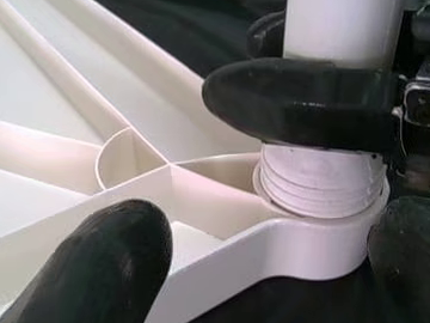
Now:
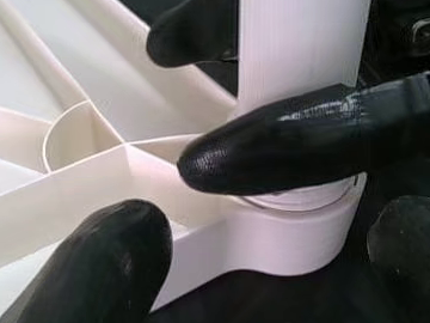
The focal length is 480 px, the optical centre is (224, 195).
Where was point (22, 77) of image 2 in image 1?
[57, 108]
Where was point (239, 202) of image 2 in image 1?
[275, 211]
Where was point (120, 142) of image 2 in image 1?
[164, 163]
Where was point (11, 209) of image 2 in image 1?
[71, 224]
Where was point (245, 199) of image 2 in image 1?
[281, 210]
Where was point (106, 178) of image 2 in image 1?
[152, 196]
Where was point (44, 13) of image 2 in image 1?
[72, 51]
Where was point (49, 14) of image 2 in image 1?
[77, 52]
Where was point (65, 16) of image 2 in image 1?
[91, 52]
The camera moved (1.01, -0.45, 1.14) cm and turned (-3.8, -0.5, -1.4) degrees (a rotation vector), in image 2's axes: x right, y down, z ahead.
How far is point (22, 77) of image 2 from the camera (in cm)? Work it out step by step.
Same point in image 1: (57, 108)
Lens distortion: small
With the camera's turn undone = (57, 108) rotated by (3.8, 0.5, 1.4) degrees = (62, 71)
Disparity in x = 62 - 22 = 40 px
Pixels from centre = 62 - 224 = -162 px
Depth = (focal length · move right - pixels from centre · move ahead) / disparity = (480 · 1.01 - (-162) · 1.14) / 40 = (484.8 - (-184.68)) / 40 = 669.48 / 40 = 16.7 cm
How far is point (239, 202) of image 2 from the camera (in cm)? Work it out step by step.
Same point in image 1: (275, 211)
Lens distortion: small
With the camera's turn undone = (275, 211) rotated by (3.8, 0.5, 1.4) degrees = (279, 180)
Disparity in x = 279 - 239 = 40 px
Pixels from centre = 279 - 224 = 55 px
Depth = (focal length · move right - pixels from centre · move ahead) / disparity = (480 · 1.01 - 55 · 1.14) / 40 = (484.8 - 62.7) / 40 = 422.1 / 40 = 10.6 cm
